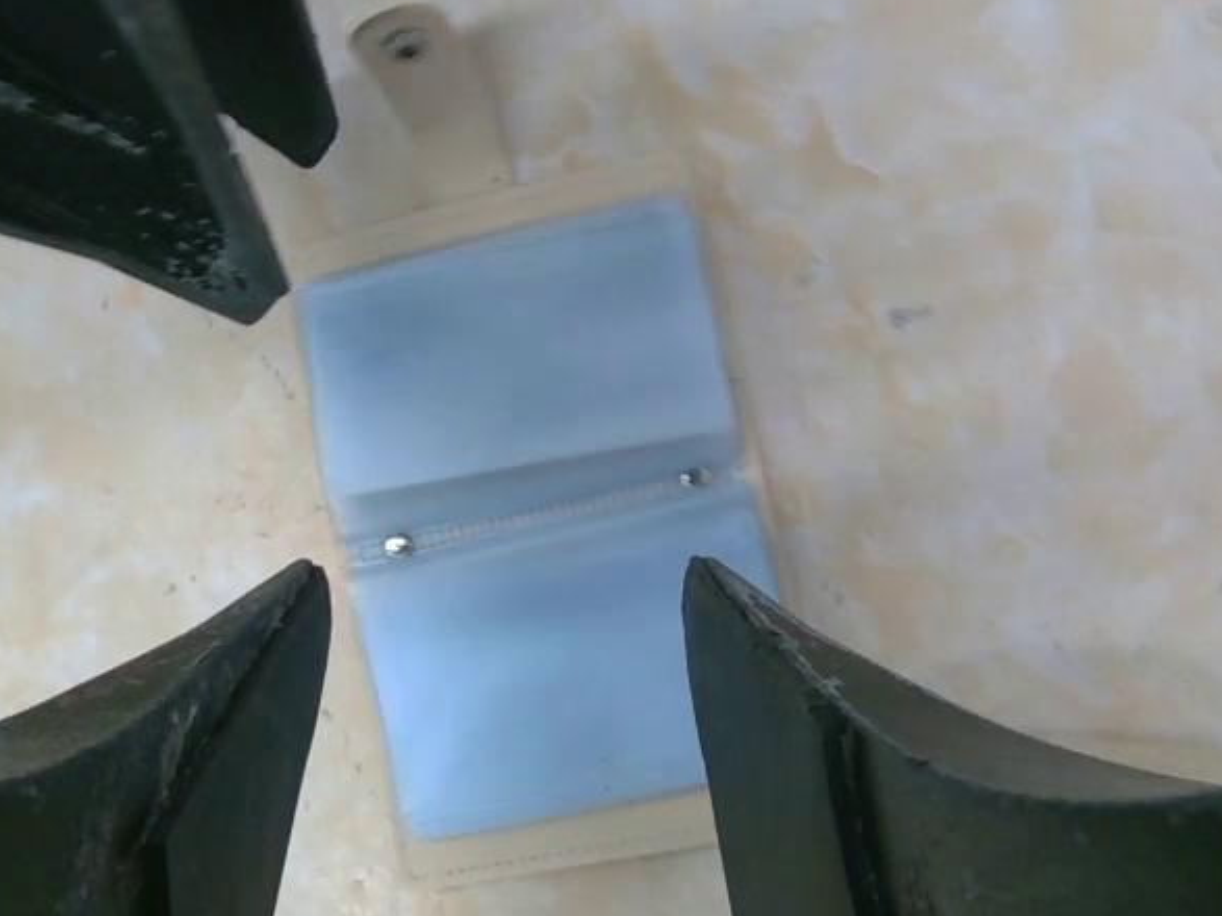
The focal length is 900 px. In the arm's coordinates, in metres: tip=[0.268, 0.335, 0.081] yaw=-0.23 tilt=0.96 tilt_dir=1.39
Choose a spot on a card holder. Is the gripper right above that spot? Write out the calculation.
Card holder: at (525, 417)
Where the gripper would land: (531, 565)
Gap right in the picture ≈ -0.001 m
Gap up in the picture ≈ 0.036 m
Picture right, in the arm's axes = (cos(yaw), sin(yaw)) = (cos(-0.23), sin(-0.23)) = (0.974, -0.228)
Picture up, in the arm's axes = (-sin(yaw), cos(yaw)) = (0.228, 0.974)
Move = gap right · picture right + gap up · picture up = -0.001 · (0.974, -0.228) + 0.036 · (0.228, 0.974) = (0.007, 0.035) m
Goal = tip + move = (0.268, 0.335) + (0.007, 0.035) = (0.275, 0.370) m
Distance to move = √(0.007² + 0.035²) = 0.036 m
Lined up (within 0.02 m)? 0.036 ≥ 0.02, so no
